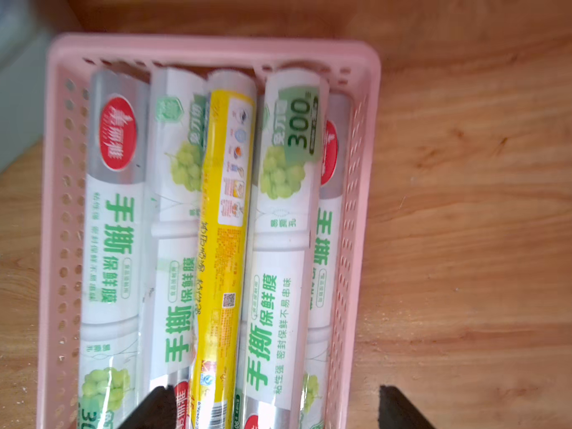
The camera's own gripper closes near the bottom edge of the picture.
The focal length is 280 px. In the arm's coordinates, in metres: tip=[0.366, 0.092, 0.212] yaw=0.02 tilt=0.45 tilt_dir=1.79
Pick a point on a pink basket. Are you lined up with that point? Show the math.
Pink basket: pixel (347, 61)
Spot straight below the gripper: (299, 313)
Gap right in the picture: about 0.033 m
Gap up in the picture: about 0.172 m
Picture right, in the arm's axes = (cos(yaw), sin(yaw)) = (cos(0.02), sin(0.02)) = (1.000, 0.020)
Picture up, in the arm's axes = (-sin(yaw), cos(yaw)) = (-0.020, 1.000)
Move = gap right * picture right + gap up * picture up = 0.033 * (1.000, 0.020) + 0.172 * (-0.020, 1.000) = (0.030, 0.173) m
Goal = tip + move = (0.366, 0.092) + (0.030, 0.173) = (0.396, 0.265) m
Length of the move = sqrt(0.030^2 + 0.173^2) = 0.176 m
Lined up (within 0.02 m)? 0.176 >= 0.02, so no
